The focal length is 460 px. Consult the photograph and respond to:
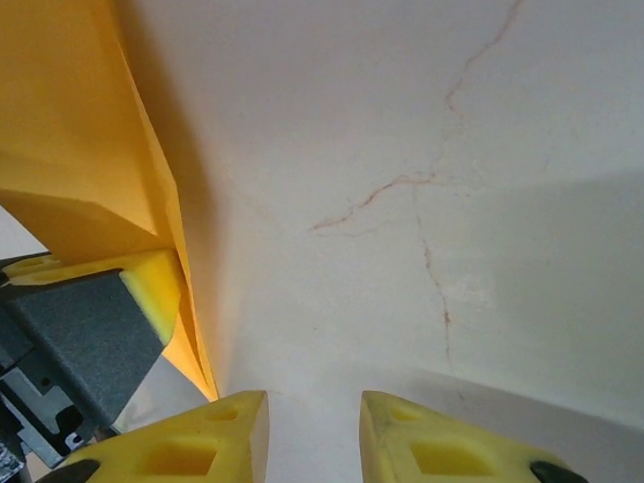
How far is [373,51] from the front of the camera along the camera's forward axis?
0.320ft

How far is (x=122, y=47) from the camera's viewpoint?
16.1 cm

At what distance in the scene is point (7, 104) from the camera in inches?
6.27

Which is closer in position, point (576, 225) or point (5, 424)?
point (576, 225)

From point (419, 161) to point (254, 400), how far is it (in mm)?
60

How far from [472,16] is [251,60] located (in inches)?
2.47

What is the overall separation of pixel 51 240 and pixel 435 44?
6.08 inches

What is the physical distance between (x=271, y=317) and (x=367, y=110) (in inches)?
3.51

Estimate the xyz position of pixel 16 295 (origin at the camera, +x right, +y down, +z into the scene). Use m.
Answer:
(-0.097, 0.017, 0.139)

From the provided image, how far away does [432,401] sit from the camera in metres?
0.125

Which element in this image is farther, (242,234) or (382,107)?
(242,234)

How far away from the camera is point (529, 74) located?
7.9 centimetres

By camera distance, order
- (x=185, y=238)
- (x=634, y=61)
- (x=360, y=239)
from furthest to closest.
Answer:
(x=185, y=238) > (x=360, y=239) > (x=634, y=61)

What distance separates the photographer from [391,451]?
66mm

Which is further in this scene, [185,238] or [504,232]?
[185,238]

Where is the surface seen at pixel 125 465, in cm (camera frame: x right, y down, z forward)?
(-2.8, 3.1, 6.2)

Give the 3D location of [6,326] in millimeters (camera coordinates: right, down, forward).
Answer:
(-99, 27, 137)

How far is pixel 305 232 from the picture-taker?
0.135 m

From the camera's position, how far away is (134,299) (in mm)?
160

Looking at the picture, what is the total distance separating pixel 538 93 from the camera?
0.260 feet

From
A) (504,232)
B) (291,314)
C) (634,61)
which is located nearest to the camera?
(634,61)

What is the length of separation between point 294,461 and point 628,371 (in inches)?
5.89

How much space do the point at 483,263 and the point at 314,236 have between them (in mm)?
51
